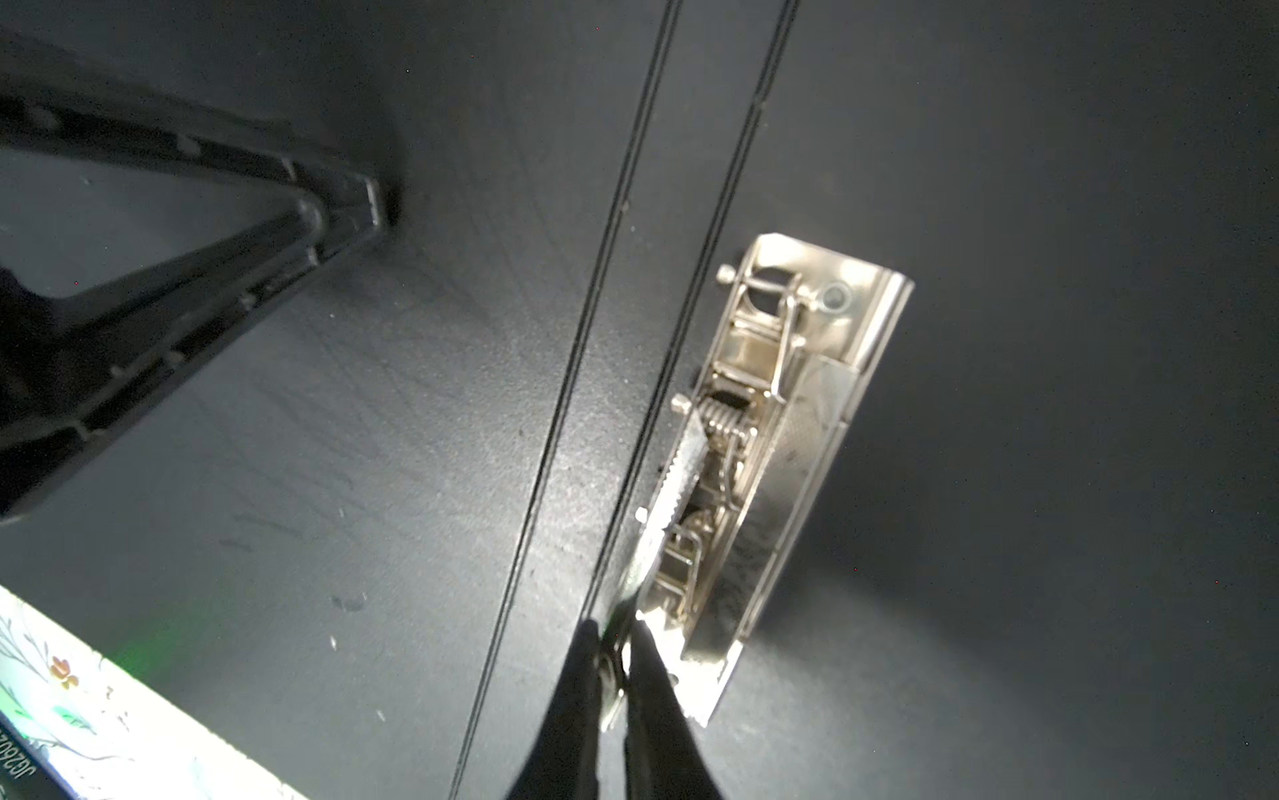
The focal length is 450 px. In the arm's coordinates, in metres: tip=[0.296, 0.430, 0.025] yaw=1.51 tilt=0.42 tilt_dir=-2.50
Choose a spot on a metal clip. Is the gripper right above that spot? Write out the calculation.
Metal clip: pixel (815, 304)
Going straight down, the gripper lands at: (614, 641)
Error right in the image ≈ 0.037 m
Error up in the image ≈ 0.066 m
Image right, in the arm's axes = (cos(yaw), sin(yaw)) = (cos(1.51), sin(1.51)) = (0.061, 0.998)
Image up, in the arm's axes = (-sin(yaw), cos(yaw)) = (-0.998, 0.061)
Move = error right × image right + error up × image up = 0.037 × (0.061, 0.998) + 0.066 × (-0.998, 0.061) = (-0.064, 0.041) m
New position = tip + move = (0.296, 0.430) + (-0.064, 0.041) = (0.232, 0.471) m
Length of the move = √((-0.064)² + 0.041²) = 0.076 m
Lined up (within 0.02 m)? 0.076 ≥ 0.02, so no
